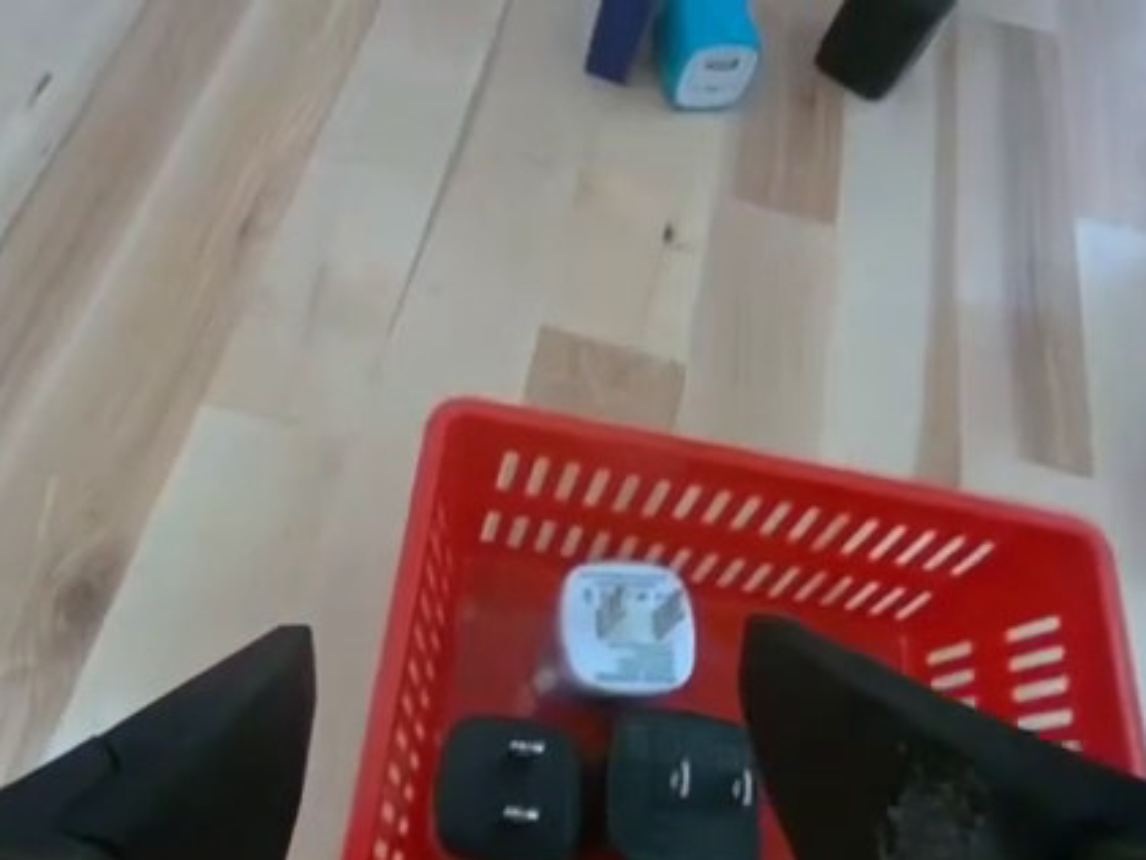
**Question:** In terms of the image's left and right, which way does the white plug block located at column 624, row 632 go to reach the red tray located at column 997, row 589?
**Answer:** Right.

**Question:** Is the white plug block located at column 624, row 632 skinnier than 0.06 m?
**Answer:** Yes.

